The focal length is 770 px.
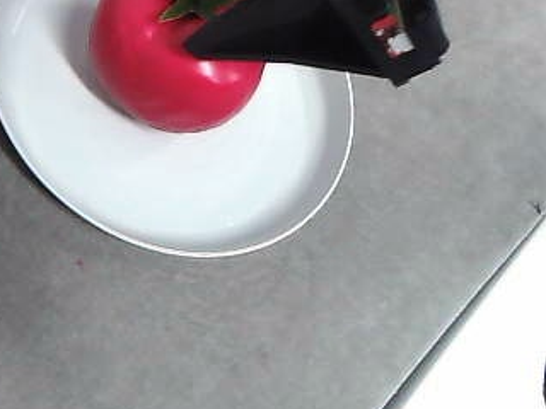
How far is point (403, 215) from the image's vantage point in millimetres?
430

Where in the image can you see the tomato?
[171,41]

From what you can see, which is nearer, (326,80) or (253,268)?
(253,268)

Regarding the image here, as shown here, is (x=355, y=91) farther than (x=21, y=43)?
Yes

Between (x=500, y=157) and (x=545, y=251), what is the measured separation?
62mm

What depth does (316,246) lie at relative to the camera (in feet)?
1.309

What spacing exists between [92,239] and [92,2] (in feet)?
0.395

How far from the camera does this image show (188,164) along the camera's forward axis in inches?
14.83

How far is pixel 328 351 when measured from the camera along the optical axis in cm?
38.3

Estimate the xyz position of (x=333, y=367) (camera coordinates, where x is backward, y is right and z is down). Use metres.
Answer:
(-0.381, 0.030, 0.080)

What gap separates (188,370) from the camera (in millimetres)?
348

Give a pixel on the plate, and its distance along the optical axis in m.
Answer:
[145,205], 0.360 m

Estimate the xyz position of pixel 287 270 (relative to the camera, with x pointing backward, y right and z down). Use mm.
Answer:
(-387, 7, 33)

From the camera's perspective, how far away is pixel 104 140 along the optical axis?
0.361m

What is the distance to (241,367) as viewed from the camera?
0.360 m

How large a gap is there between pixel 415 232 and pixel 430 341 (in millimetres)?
60

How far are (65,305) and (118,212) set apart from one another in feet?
0.159

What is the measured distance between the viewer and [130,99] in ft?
1.130

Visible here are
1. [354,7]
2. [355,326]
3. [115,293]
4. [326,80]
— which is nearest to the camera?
[354,7]
